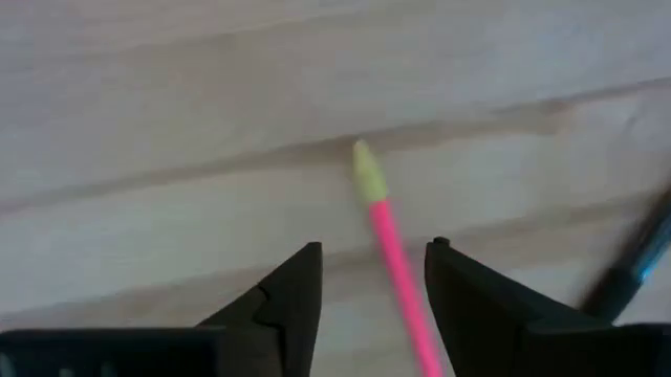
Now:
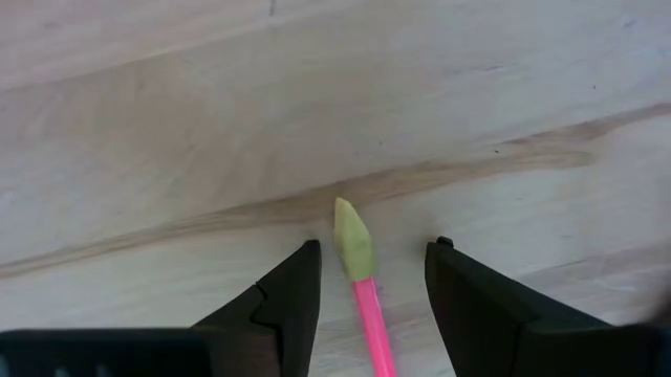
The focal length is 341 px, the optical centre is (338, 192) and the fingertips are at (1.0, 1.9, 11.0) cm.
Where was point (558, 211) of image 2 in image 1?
[528, 170]
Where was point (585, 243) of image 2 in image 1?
[550, 198]
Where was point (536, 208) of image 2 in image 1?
[511, 167]
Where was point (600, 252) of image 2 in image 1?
[562, 206]
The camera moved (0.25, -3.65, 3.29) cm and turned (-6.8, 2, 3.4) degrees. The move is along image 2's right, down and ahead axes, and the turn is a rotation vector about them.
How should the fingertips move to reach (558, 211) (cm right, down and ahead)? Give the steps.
Same point in image 1: (528, 170)
Lens distortion: small
Corrected for the turn = (528, 170) rotated by (6.8, -2, -3.4) degrees = (513, 119)
Shift in y = 119 - 211 = -92 px
Pixels from centre = 119 - 192 = -73 px
Depth = (focal length * move down - pixels from centre * move ahead) / shift = (341 * (-3.65) - (-73) * 3.29) / (-92) = (-1244.65 - (-240.17)) / (-92) = -1004.48 / (-92) = 10.9 cm
Right of the camera = (x - centre x) * depth / focal length = (558 - 338) * 10.9 / 341 = 7.0 cm
Down from the camera = (y - centre y) * depth / focal length = (211 - 192) * 10.9 / 341 = 0.6 cm
Offset = (right, down, depth) - fingertips = (7.0, 0.6, 10.9) - (1.0, 1.9, 11.0) = (6.0, -1.3, -0.1) cm
Between the fingers? no
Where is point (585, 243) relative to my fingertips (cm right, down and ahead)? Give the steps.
Same point in image 1: (550, 198)
Lens distortion: small
Corrected for the turn = (550, 198) rotated by (6.8, -2, -3.4) degrees = (534, 146)
Shift in y = 146 - 243 = -97 px
Pixels from centre = 146 - 192 = -46 px
Depth = (focal length * move down - pixels from centre * move ahead) / shift = (341 * (-3.65) - (-46) * 3.29) / (-97) = (-1244.65 - (-151.34)) / (-97) = -1093.31 / (-97) = 11.3 cm
Right of the camera = (x - centre x) * depth / focal length = (585 - 338) * 11.3 / 341 = 8.2 cm
Down from the camera = (y - centre y) * depth / focal length = (243 - 192) * 11.3 / 341 = 1.7 cm
Offset = (right, down, depth) - fingertips = (8.2, 1.7, 11.3) - (1.0, 1.9, 11.0) = (7.2, -0.2, 0.3) cm
Between the fingers? no
